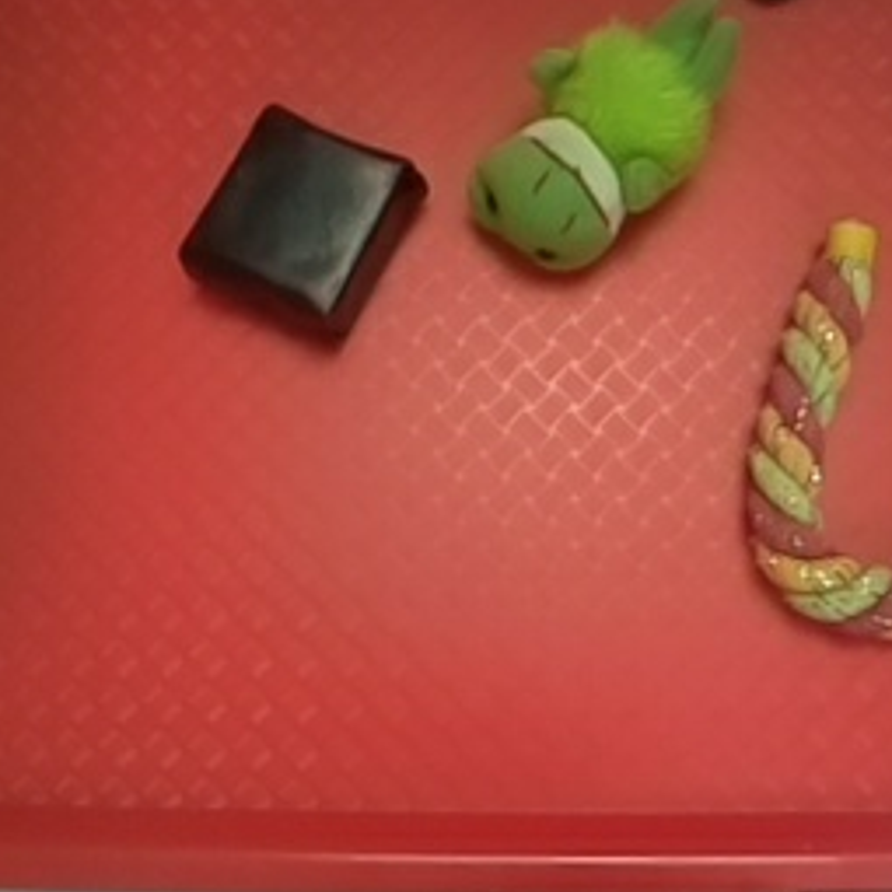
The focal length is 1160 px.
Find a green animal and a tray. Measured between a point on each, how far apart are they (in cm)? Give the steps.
Green animal: at (620, 134), depth ≈ 27.5 cm
Tray: at (155, 596), depth ≈ 29.0 cm
Difference in the image plane ≈ 16.1 cm
Depth difference = 29.0 − 27.5 = 1.5 cm
Total distance = √(difference in the image plane² + depth difference²) = √(16.1² + 1.5²) = 16.2 cm
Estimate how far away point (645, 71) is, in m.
0.275
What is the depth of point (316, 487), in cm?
29.3
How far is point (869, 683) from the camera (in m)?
0.292
